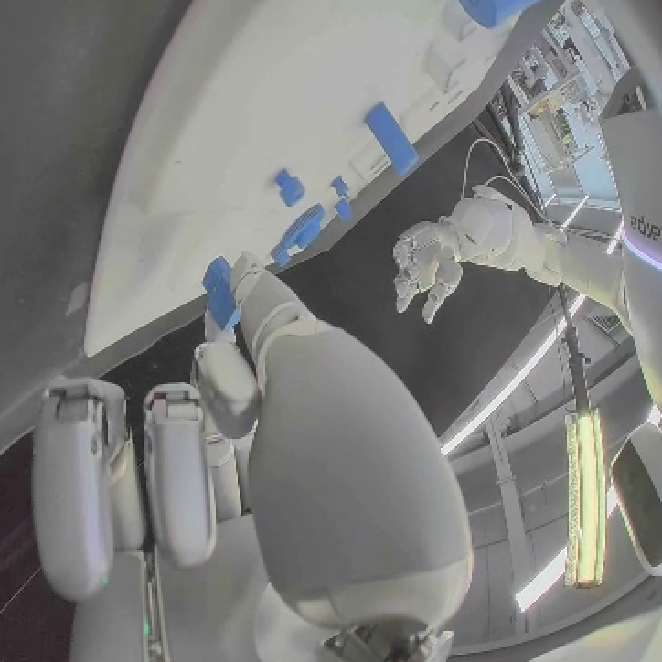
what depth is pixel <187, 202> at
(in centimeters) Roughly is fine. around 8 centimeters
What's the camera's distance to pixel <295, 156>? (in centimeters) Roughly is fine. around 12 centimeters
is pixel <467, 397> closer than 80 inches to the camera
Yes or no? yes
